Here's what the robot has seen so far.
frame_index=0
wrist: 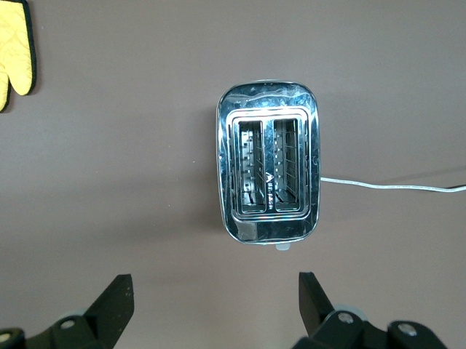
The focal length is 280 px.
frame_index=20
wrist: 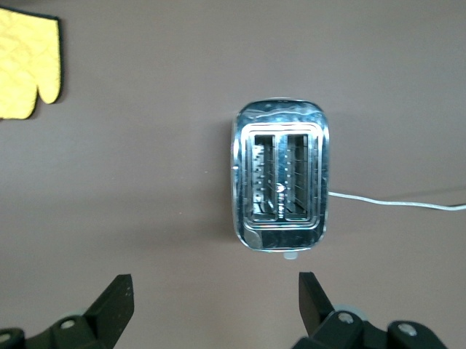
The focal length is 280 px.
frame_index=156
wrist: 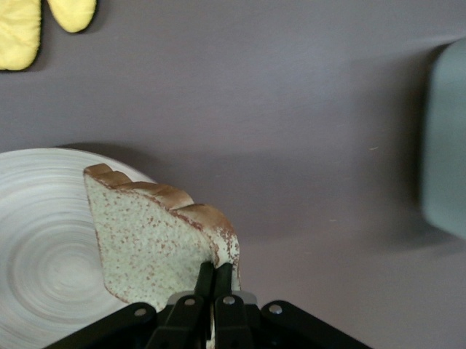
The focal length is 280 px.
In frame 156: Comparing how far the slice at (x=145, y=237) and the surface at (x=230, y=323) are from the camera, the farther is the slice at (x=145, y=237).
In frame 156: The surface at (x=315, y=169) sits 14.2 inches from the camera.
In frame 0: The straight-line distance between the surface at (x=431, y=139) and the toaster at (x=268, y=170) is 16.3 inches.
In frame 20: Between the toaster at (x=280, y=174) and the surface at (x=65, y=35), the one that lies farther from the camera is the surface at (x=65, y=35).
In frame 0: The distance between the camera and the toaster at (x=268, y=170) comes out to 16.6 inches.
